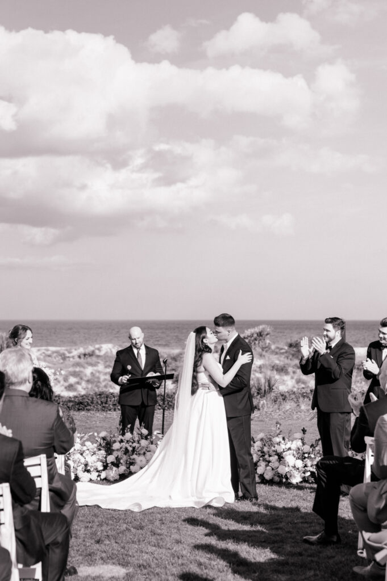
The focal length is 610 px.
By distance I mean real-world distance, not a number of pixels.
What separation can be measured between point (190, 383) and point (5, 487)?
471 cm

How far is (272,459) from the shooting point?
360 inches

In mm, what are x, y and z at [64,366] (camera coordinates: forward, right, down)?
(32250, -6797, 4028)

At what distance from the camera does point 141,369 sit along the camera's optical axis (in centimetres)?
1050

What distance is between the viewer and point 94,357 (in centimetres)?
3725

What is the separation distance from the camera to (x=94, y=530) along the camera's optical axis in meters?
6.73

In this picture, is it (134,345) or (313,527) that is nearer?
(313,527)

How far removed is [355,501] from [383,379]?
1128mm

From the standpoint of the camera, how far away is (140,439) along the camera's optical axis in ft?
32.0

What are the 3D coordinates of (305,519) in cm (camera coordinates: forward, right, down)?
(727, 133, 272)

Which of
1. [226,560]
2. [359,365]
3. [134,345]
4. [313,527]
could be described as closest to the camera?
[226,560]

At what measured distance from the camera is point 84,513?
24.5 feet

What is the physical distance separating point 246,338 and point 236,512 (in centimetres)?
2926

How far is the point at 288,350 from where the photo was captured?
33688 mm

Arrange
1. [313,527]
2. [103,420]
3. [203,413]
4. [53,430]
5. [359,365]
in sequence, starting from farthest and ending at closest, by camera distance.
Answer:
[359,365] > [103,420] > [203,413] > [313,527] > [53,430]

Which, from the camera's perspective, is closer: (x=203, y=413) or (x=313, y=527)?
(x=313, y=527)

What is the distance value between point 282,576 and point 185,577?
874mm

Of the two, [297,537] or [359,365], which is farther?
[359,365]

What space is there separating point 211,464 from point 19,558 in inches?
172

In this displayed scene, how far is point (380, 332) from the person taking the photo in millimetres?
8781

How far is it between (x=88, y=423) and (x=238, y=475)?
310 inches

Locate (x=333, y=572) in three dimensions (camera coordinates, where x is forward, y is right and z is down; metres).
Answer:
(5.50, 1.26, 2.54)

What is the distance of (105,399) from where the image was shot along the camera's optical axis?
18.8m
